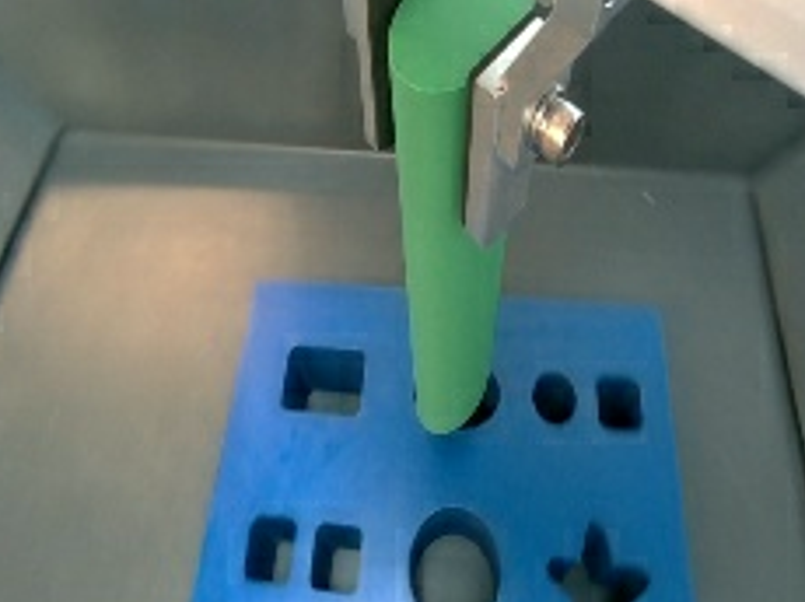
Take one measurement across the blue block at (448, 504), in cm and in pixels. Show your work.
Real size ≈ 22.8 cm
Endpoints: (215, 504), (680, 504)
Size in the image = 680 - 215 = 465 px
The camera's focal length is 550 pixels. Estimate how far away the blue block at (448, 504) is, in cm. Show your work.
Distance = focal length * real size / size in the image = 550 * 22.8 / 465 = 27.0 cm
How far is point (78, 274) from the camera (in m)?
0.39
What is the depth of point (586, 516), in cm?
26.1
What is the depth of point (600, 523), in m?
0.26
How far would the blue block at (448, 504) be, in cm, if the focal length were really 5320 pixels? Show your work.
Distance = focal length * real size / size in the image = 5320 * 22.8 / 465 = 260.9 cm
